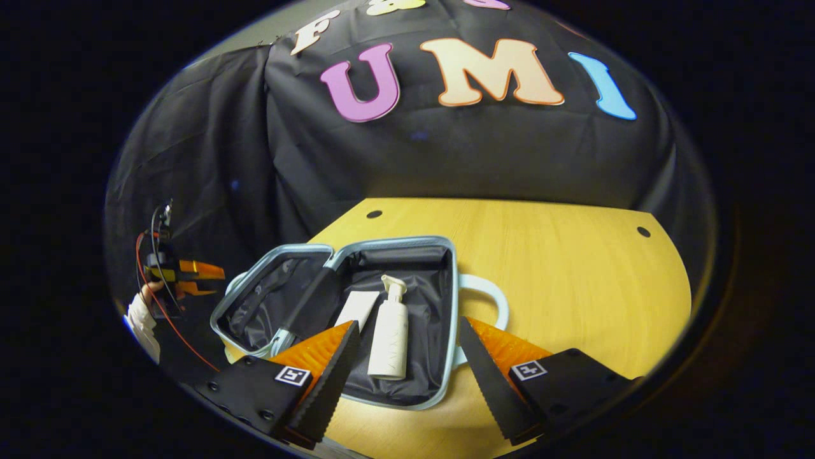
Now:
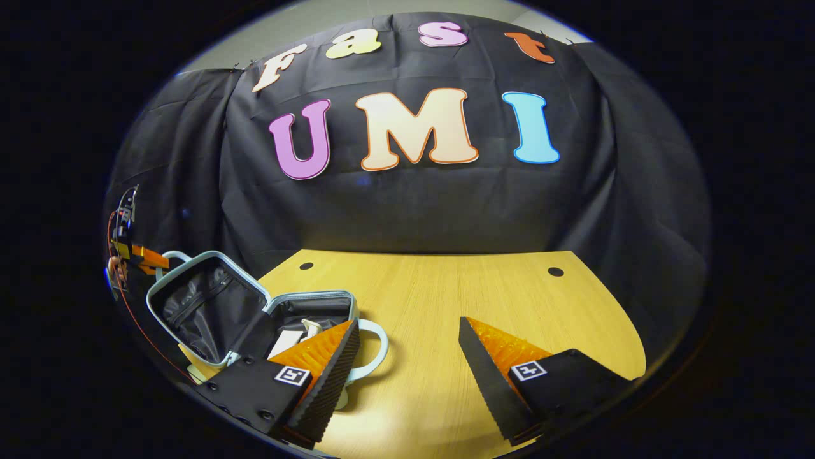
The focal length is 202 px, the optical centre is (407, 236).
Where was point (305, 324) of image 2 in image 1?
[385, 282]
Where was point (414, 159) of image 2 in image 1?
[498, 96]
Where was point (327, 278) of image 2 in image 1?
[401, 226]
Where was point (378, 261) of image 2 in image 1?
[461, 208]
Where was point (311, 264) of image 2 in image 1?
[379, 212]
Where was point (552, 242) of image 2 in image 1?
[635, 201]
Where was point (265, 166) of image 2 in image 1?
[321, 115]
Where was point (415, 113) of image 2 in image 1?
[489, 56]
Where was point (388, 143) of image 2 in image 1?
[467, 80]
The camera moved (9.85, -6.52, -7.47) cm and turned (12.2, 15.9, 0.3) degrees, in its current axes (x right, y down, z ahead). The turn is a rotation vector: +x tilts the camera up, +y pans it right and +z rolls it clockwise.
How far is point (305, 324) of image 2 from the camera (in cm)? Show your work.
Match in image 1: (385, 282)
Lens distortion: too large to triangulate
Estimated depth: about 38.1 cm
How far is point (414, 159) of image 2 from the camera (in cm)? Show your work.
Match in image 1: (498, 96)
Lens distortion: too large to triangulate
Estimated depth: about 59.1 cm
